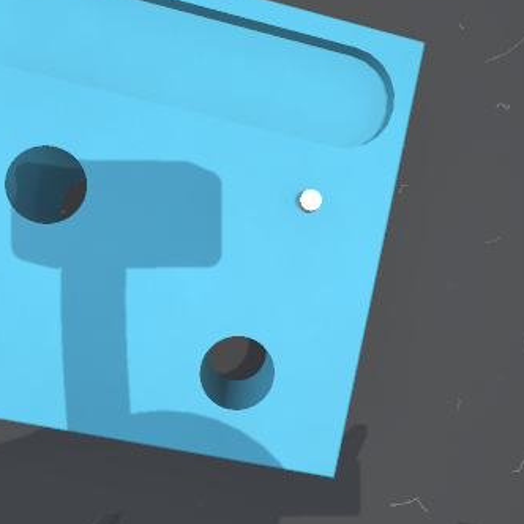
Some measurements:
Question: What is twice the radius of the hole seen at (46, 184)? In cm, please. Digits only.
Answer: 2

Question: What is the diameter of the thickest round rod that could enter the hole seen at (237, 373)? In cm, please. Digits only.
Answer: 2

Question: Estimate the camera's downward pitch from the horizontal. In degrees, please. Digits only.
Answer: 87

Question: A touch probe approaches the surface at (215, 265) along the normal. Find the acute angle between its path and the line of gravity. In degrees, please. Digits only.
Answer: 0

